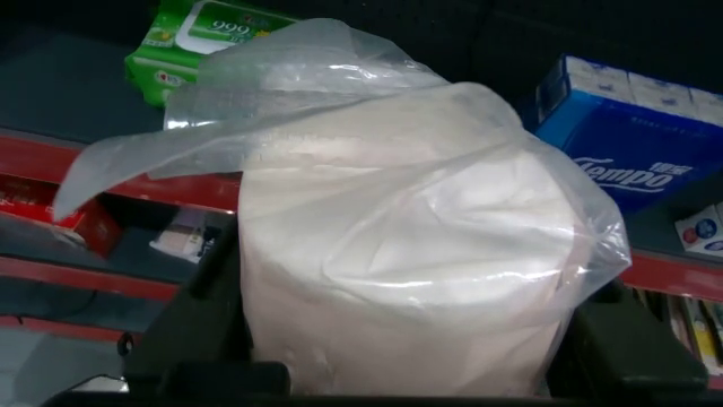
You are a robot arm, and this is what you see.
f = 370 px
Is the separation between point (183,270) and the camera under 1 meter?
Yes

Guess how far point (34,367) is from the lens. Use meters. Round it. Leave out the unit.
0.97

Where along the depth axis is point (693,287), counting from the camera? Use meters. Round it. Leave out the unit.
0.43

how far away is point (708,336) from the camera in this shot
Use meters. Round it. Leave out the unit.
0.82

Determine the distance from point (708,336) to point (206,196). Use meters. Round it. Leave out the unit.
1.08

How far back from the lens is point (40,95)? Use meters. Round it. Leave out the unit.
0.37

